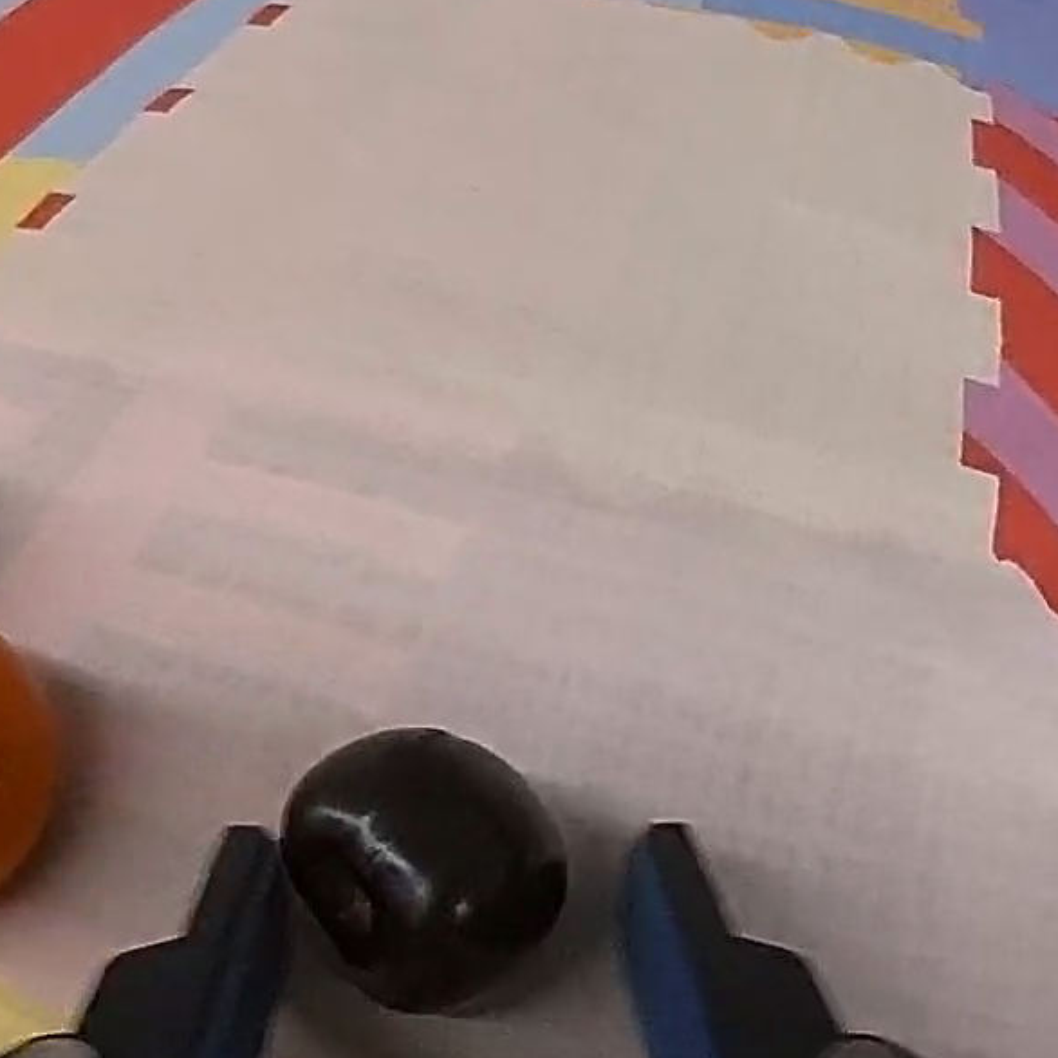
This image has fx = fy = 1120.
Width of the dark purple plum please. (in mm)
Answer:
27
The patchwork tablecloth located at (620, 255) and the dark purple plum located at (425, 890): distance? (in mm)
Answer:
136
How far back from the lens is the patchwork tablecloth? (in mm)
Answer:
201
